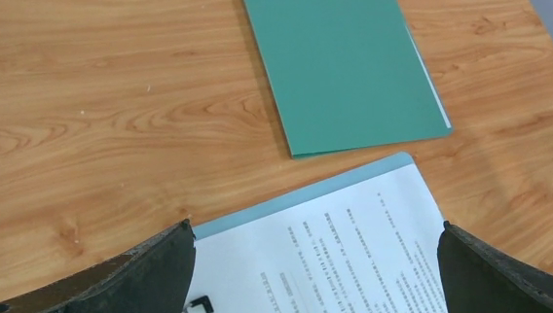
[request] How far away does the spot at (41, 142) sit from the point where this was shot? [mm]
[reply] It's about 380 millimeters away.
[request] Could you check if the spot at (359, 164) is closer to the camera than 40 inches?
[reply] yes
